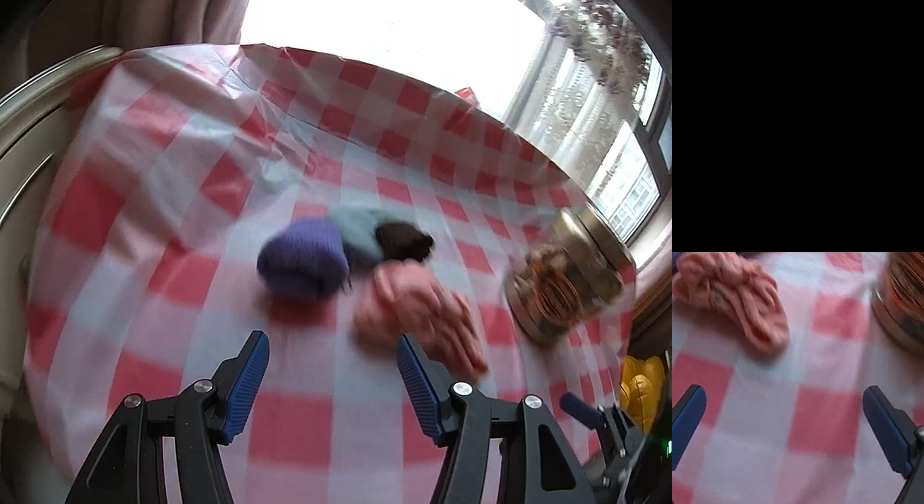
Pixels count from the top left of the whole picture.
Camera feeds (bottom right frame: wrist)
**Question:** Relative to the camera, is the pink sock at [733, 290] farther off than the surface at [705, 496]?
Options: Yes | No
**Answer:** Yes

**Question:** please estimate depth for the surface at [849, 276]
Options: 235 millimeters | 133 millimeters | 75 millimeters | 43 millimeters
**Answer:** 235 millimeters

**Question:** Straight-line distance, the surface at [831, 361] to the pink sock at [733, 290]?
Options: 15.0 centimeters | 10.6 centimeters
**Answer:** 10.6 centimeters

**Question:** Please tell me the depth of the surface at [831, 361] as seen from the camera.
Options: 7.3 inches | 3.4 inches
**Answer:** 7.3 inches

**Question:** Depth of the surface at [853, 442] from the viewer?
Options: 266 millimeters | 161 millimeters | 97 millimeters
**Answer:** 161 millimeters

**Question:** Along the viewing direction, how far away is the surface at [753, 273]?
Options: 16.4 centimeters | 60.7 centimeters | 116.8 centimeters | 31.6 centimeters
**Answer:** 16.4 centimeters

